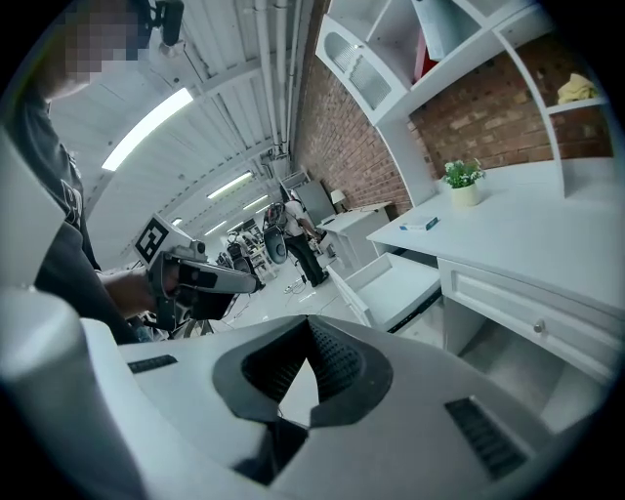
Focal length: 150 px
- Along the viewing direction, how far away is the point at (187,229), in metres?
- 3.764 metres
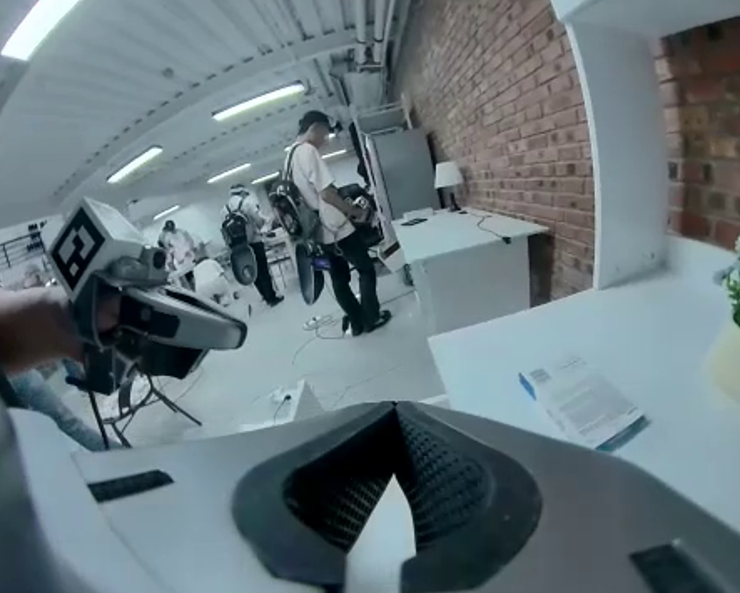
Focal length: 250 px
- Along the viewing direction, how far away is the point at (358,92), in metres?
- 3.077 metres
